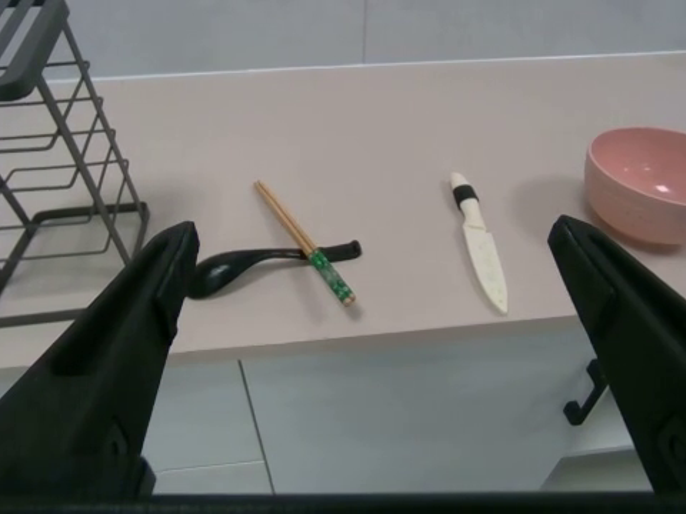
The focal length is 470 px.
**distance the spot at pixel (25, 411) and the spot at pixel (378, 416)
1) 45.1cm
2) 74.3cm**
1) 45.1cm

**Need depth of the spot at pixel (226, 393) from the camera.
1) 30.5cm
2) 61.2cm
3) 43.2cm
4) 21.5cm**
3) 43.2cm

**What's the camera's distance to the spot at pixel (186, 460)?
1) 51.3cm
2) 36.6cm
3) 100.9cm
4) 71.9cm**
1) 51.3cm

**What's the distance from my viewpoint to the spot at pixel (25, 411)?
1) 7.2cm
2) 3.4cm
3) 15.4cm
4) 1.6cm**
1) 7.2cm

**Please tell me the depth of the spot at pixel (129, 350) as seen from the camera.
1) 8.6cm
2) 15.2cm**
1) 8.6cm

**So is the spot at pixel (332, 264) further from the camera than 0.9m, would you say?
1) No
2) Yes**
1) No

